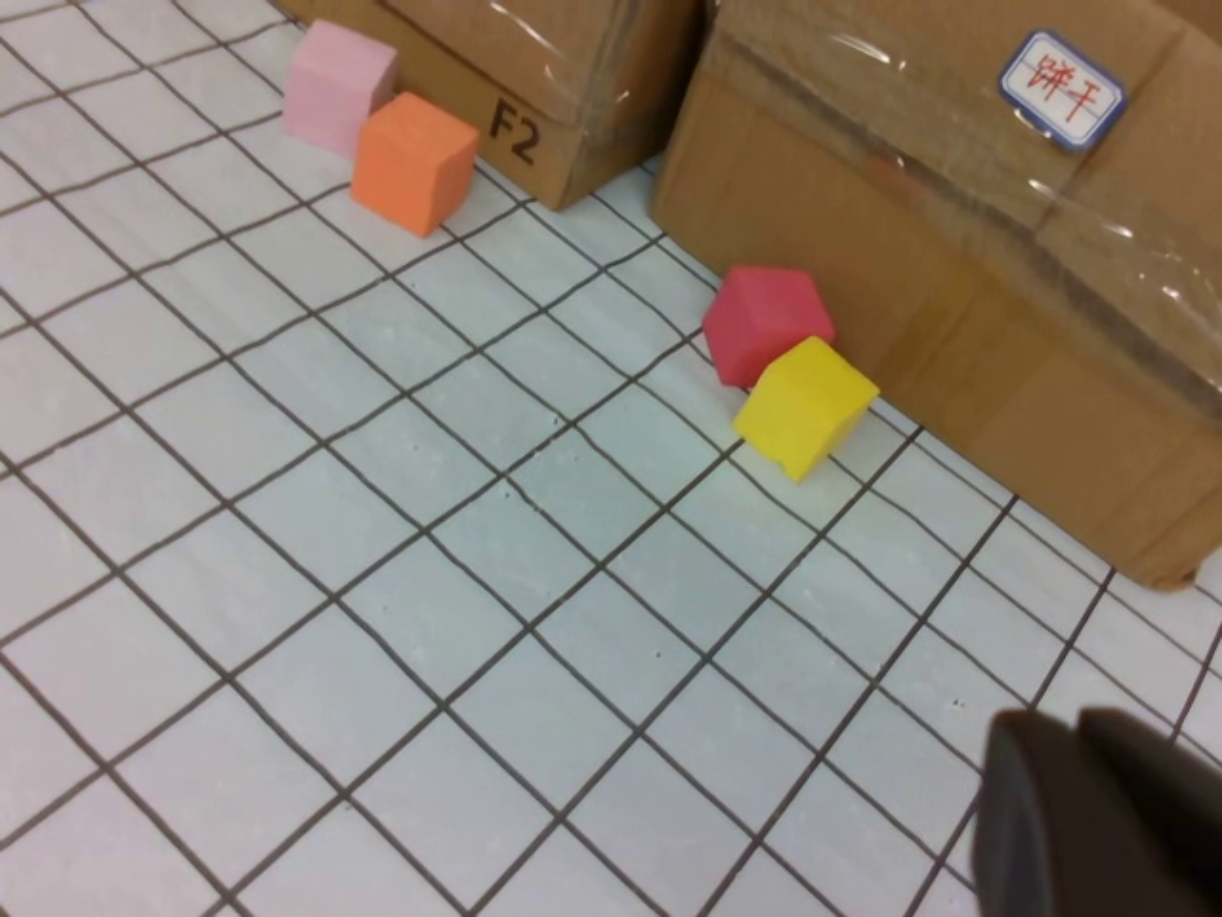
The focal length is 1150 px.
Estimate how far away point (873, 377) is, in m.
0.488
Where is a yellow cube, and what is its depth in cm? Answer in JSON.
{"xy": [808, 402], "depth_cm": 42.4}
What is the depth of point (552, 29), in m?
0.431
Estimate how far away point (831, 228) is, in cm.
45.7
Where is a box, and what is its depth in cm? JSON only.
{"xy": [1020, 281], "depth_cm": 41.9}
